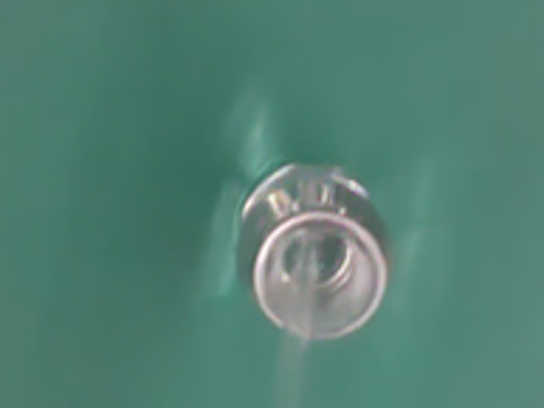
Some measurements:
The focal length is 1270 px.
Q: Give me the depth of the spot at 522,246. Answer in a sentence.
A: The z-distance from the camera to the spot at 522,246 is 17 inches.
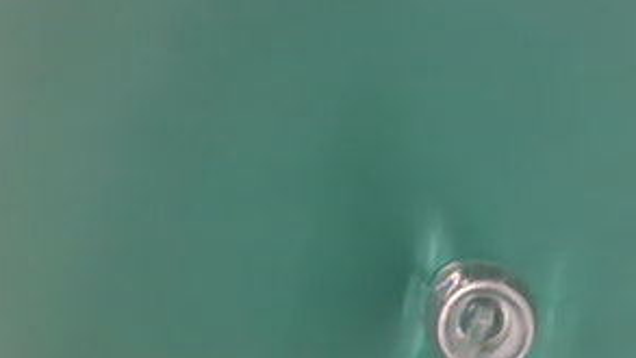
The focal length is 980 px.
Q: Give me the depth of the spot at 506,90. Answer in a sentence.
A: The z-distance from the camera to the spot at 506,90 is 18 inches.
